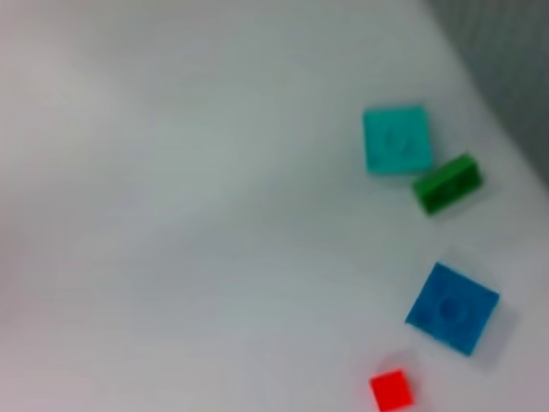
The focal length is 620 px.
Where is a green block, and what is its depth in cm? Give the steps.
Location: (448, 182)
Endpoints: (419, 200), (478, 166)
Apparent size = √((478 - 419)² + (200 - 166)²) = 68 px
Real size ≈ 3.2 cm
Distance from the camera = focal length × real size / apparent size = 620 × 3.2 / 68 = 29.2 cm
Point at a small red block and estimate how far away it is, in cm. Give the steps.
Location: (391, 393)
Endpoints: (375, 397), (410, 385)
Apparent size = √((410 - 375)² + (397 - 385)²) = 37 px
Real size ≈ 1.7 cm
Distance from the camera = focal length × real size / apparent size = 620 × 1.7 / 37 = 28.5 cm
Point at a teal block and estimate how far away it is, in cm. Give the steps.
Location: (397, 139)
Endpoints: (395, 106), (400, 175)
Apparent size = √((400 - 395)² + (175 - 106)²) = 69 px
Real size ≈ 3.6 cm
Distance from the camera = focal length × real size / apparent size = 620 × 3.6 / 69 = 32.3 cm
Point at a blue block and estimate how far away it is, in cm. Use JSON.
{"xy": [453, 308], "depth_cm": 28.1}
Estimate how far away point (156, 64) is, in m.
0.346
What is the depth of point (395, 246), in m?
0.300
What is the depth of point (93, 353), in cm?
30.3
